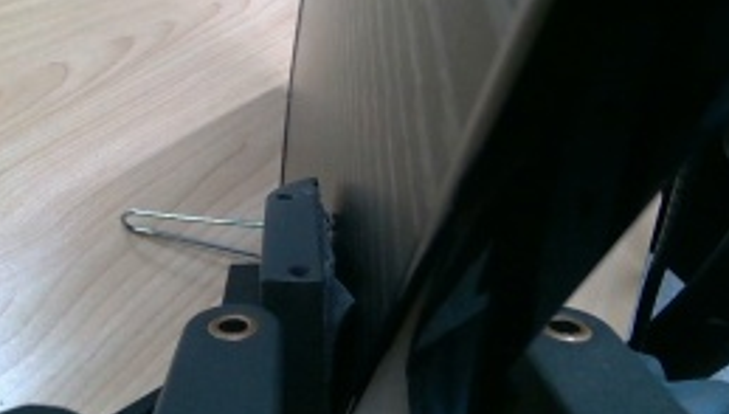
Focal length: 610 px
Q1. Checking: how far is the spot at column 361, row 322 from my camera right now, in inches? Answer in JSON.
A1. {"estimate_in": 3.3}

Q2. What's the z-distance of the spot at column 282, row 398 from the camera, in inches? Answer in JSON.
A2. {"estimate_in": 2.6}

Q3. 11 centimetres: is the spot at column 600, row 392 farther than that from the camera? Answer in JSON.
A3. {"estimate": false}

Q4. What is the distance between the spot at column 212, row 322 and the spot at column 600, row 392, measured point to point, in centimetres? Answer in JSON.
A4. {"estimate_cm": 4.6}

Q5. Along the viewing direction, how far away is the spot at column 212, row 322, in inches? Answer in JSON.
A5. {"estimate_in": 3.0}

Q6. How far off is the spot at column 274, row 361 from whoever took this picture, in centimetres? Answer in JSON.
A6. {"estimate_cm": 7.0}

